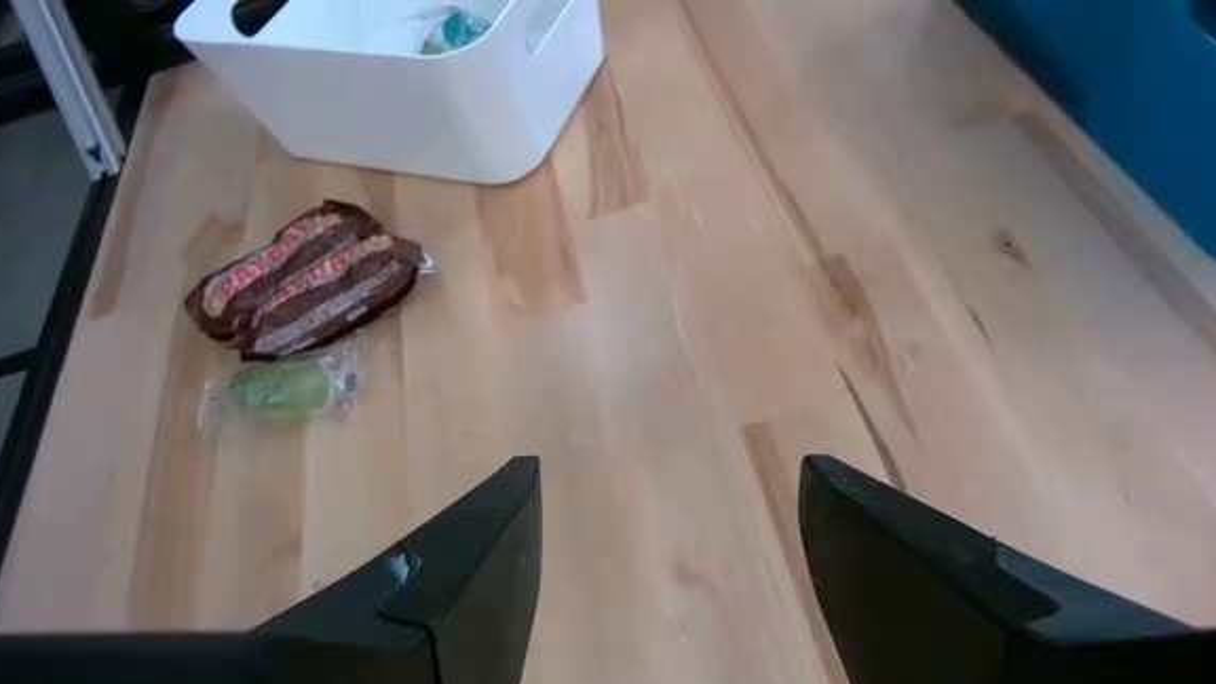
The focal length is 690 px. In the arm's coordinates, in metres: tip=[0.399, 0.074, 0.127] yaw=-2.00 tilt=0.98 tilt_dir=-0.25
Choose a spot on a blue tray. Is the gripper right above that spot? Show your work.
Blue tray: pixel (1141, 62)
Where the gripper would land: (765, 667)
Offset right in the picture ≈ 0.162 m
Offset up in the picture ≈ 0.192 m
Picture right, in the arm's axes = (cos(yaw), sin(yaw)) = (cos(-2.00), sin(-2.00)) = (-0.416, -0.909)
Picture up, in the arm's axes = (-sin(yaw), cos(yaw)) = (0.909, -0.416)
Move = offset right × picture right + offset up × picture up = 0.162 × (-0.416, -0.909) + 0.192 × (0.909, -0.416) = (0.107, -0.227) m
New position = tip + move = (0.399, 0.074) + (0.107, -0.227) = (0.506, -0.153) m
Distance to move = √(0.107² + (-0.227)²) = 0.251 m
Lined up (within 0.02 m)? 0.251 ≥ 0.02, so no
